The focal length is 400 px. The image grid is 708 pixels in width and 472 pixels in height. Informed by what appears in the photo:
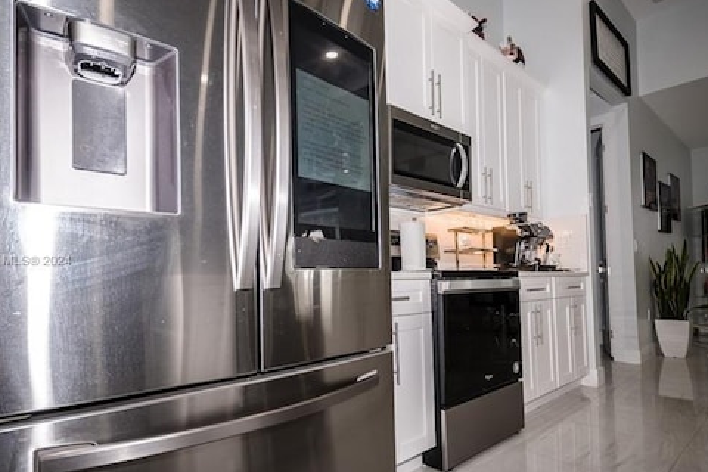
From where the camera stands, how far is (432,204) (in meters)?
2.60

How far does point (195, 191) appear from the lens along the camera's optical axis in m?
0.78

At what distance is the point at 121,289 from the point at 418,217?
88.0 inches

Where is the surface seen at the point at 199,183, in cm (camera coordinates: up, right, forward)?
(10, -30, 79)

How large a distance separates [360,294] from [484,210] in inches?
84.6

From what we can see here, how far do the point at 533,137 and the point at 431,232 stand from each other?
147cm

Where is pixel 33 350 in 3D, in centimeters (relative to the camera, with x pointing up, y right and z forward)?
(-18, -49, 59)

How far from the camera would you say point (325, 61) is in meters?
1.07

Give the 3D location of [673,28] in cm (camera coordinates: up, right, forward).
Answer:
(227, 352, 458)

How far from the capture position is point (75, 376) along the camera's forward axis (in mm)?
623

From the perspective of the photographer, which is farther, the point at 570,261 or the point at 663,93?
the point at 663,93

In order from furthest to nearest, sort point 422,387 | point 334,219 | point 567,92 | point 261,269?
point 567,92, point 422,387, point 334,219, point 261,269

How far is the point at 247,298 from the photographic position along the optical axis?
825 mm

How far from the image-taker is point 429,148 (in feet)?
7.69

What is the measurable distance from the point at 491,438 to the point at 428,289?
2.92 feet

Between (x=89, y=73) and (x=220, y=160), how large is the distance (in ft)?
0.85

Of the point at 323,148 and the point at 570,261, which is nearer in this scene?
the point at 323,148

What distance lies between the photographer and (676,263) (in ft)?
14.6

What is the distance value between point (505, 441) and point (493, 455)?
0.20 meters

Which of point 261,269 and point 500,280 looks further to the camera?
point 500,280

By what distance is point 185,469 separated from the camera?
0.71 m

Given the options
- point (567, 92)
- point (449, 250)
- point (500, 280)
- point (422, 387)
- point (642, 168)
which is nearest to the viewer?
point (422, 387)

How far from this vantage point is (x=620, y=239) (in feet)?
13.7
